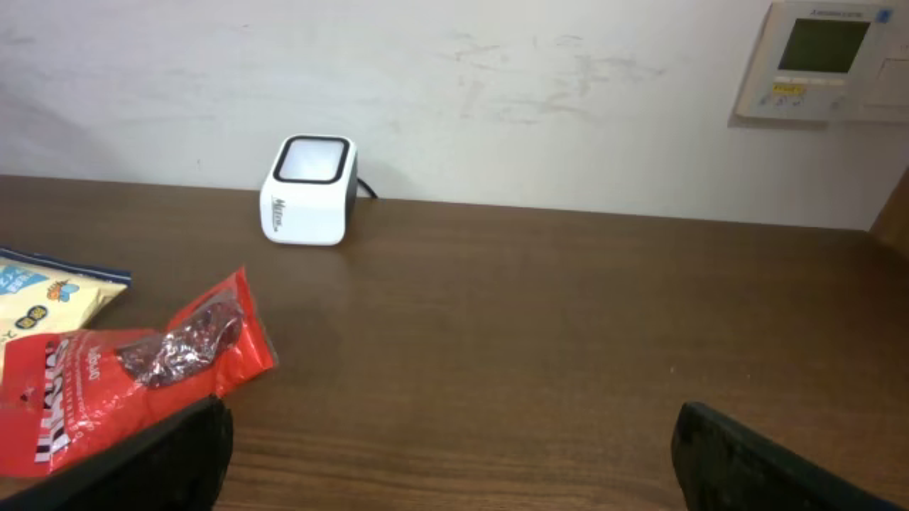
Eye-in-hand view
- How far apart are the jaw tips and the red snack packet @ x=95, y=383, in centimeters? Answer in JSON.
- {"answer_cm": 27.6}
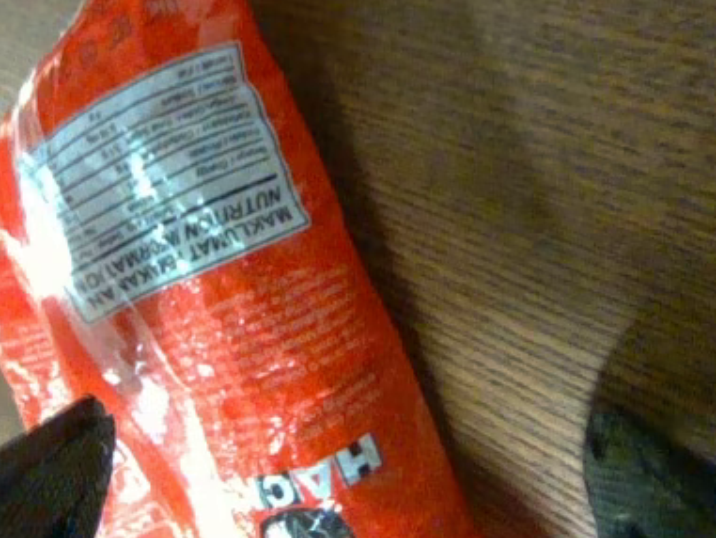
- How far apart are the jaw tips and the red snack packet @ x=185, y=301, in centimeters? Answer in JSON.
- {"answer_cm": 3.2}
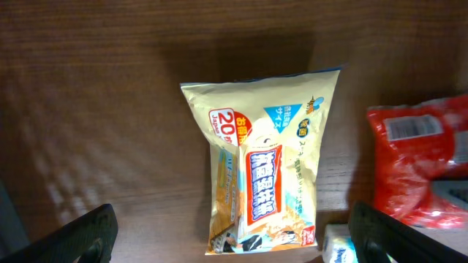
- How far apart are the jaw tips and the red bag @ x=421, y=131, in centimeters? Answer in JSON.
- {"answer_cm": 21.4}
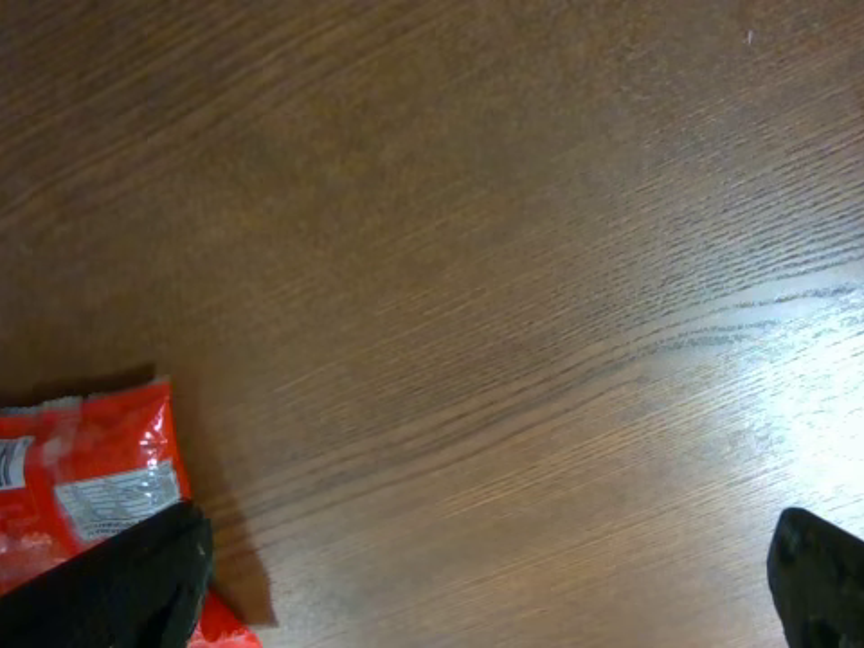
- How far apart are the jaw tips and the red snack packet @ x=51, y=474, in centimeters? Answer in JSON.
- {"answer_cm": 23.0}
